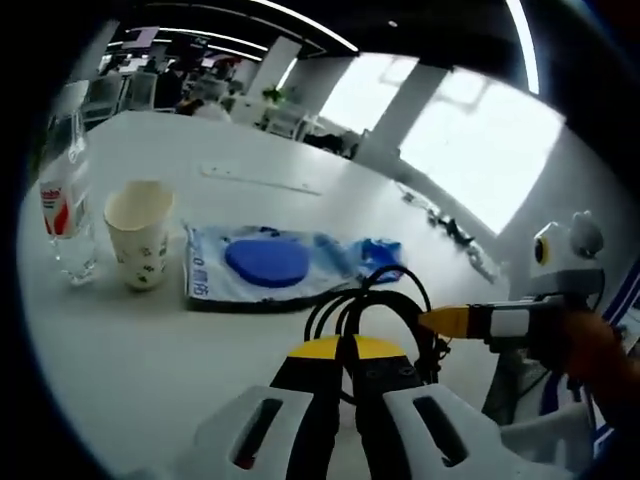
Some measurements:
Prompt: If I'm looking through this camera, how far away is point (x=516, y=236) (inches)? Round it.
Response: ~64 in.

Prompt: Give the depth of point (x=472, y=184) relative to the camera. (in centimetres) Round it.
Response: ~197 cm.

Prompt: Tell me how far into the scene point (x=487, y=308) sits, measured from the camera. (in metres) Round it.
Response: ~0.13 m.

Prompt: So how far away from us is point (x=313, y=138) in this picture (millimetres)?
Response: ~2441 mm.

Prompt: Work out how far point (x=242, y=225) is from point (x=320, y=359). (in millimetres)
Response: ~235 mm.

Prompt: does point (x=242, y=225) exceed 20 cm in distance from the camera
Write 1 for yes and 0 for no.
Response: 1

